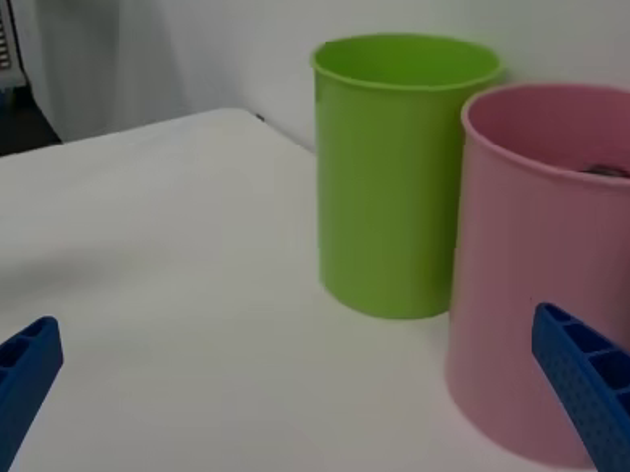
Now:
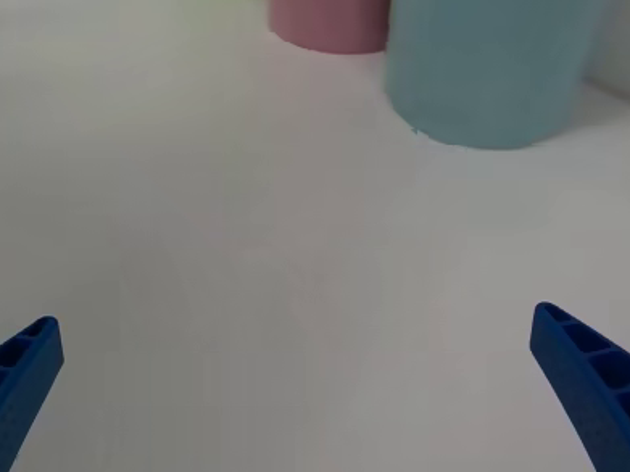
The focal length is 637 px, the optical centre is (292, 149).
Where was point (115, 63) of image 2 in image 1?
[258, 458]
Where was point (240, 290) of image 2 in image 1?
out of view
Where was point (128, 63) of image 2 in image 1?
[274, 460]
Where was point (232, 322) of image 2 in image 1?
out of view
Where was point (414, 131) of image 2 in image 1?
out of view
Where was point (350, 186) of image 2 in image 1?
out of view
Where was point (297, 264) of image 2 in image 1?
out of view
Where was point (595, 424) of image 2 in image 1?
on the gripper
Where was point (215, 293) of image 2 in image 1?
out of view
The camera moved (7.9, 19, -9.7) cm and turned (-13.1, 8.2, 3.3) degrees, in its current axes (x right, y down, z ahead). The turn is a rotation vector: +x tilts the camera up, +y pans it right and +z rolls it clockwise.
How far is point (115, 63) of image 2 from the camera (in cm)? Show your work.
In image 1: (258, 458)
Lens distortion: small
Corrected for the turn = (258, 458) rotated by (13.1, -8.2, -3.3) degrees = (184, 300)
Disparity in y = 300 - 63 = 237 px
Pixels from centre = 300 - 149 = 151 px
Depth = (focal length * move down - pixels from centre * move ahead) / disparity = (637 * 19 - 151 * (-9.7)) / 237 = (12103 - (-1464.7)) / 237 = 13567.7 / 237 = 57.2 cm
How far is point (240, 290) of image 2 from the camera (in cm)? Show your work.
In image 1: out of view, so can't triangulate
Depth ≈ 36.1 cm
